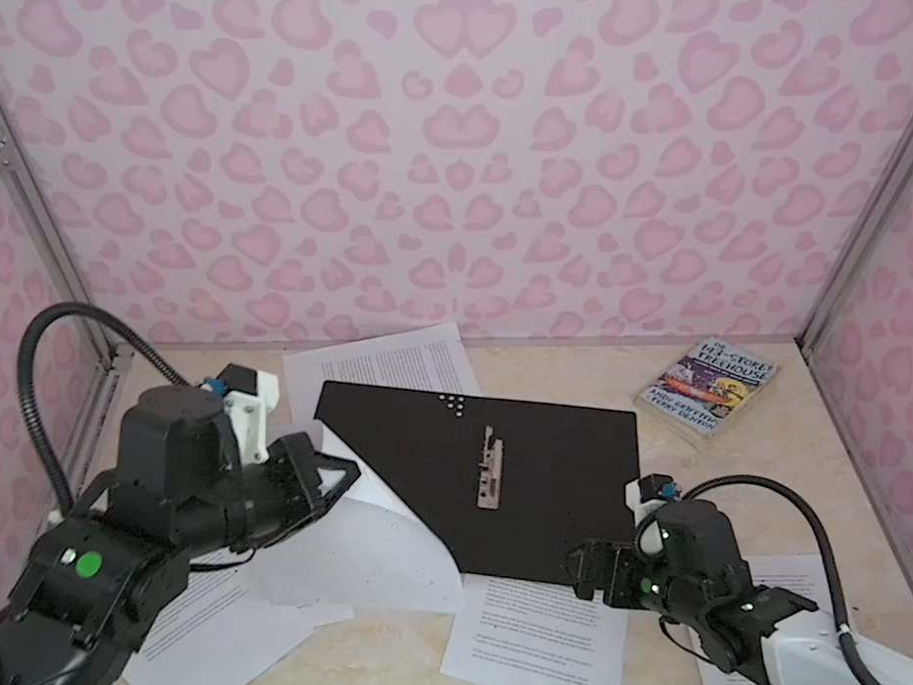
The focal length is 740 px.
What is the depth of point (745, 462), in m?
1.085
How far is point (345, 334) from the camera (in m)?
1.249
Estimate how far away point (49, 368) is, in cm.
112.4
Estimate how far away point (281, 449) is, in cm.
57.9
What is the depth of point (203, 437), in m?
0.493
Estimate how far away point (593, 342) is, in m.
1.253
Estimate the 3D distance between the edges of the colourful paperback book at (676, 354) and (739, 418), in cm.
14.8
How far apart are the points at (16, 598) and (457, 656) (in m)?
0.568
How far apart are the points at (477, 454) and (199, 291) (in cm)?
51.7
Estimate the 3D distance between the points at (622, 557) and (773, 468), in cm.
41.8
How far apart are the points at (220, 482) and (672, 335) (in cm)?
93.8
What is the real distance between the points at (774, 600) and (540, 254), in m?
0.648
